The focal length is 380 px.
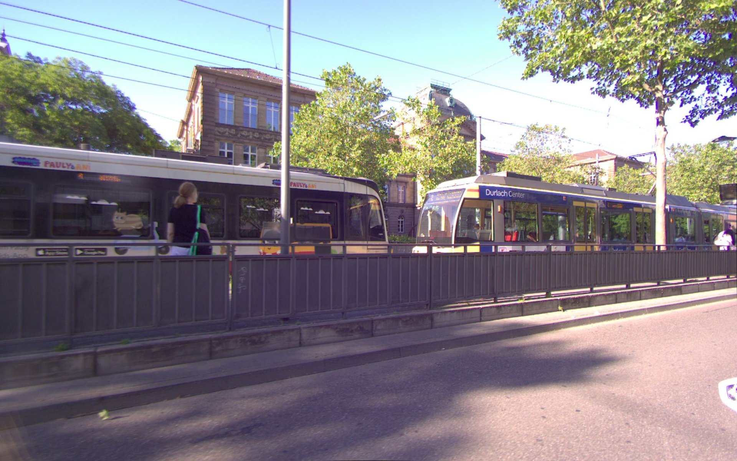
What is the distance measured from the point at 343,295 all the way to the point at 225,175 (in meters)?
7.26

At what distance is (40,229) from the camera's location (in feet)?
34.4

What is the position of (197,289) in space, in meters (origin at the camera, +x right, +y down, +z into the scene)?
(-1.88, 0.58, 4.08)

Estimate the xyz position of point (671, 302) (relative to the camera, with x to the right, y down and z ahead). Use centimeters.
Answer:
(663, 148, 835)

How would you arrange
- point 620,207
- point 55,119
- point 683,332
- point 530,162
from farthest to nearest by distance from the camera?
1. point 530,162
2. point 55,119
3. point 620,207
4. point 683,332

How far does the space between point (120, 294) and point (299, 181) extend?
329 inches

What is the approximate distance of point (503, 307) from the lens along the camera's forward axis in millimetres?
6281

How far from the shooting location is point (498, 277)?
648 centimetres

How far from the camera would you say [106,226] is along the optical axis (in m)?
9.26

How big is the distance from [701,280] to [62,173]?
1643 centimetres

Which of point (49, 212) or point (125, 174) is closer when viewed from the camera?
point (49, 212)

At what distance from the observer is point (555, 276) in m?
7.23

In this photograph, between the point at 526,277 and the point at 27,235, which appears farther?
the point at 27,235

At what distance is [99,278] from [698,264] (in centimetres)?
1365

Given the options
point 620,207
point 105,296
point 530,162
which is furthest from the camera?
point 530,162

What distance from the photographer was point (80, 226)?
10.8 meters

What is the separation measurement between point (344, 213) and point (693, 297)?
31.0ft

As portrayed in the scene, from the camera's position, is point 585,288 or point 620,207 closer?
point 585,288

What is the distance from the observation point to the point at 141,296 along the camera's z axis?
379 cm

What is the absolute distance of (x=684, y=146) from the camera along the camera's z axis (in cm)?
6136

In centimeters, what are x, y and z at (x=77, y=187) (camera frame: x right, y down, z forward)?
(-697, -105, 897)

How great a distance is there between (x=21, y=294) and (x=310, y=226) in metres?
8.64

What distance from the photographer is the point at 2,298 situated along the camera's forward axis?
3289 mm
